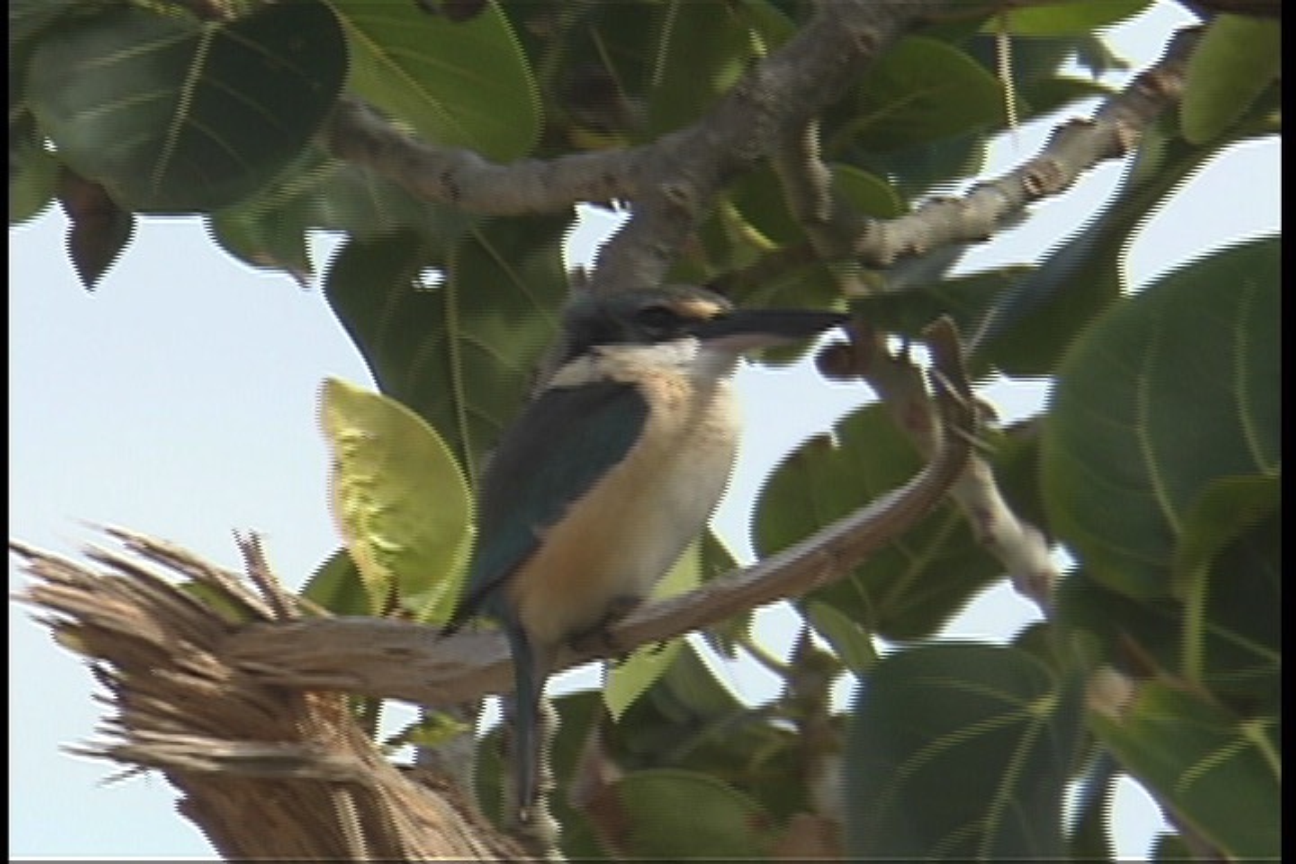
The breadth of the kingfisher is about 7 cm.
